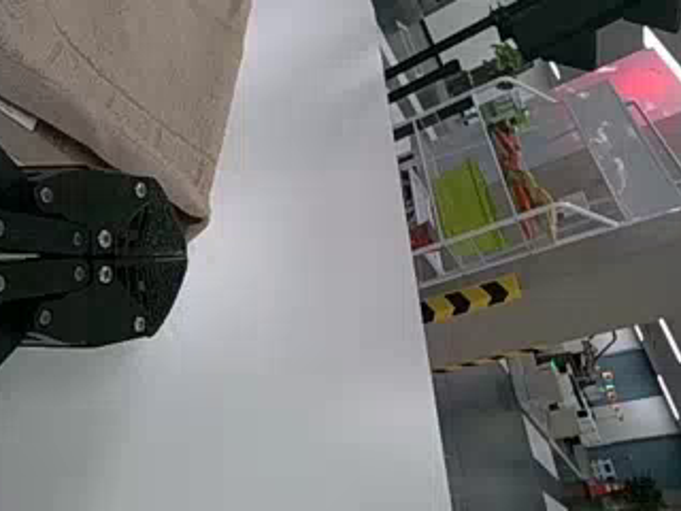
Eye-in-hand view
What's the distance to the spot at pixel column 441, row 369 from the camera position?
It's roughly 300.0 cm from the lens.

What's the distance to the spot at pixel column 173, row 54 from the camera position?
It's roughly 28.0 cm from the lens.

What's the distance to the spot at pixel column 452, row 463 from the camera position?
It's roughly 310.7 cm from the lens.

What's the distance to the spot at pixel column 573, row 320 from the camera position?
It's roughly 247.6 cm from the lens.

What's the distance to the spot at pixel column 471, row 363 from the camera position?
It's roughly 292.3 cm from the lens.

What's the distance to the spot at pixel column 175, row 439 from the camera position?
It's roughly 22.2 cm from the lens.

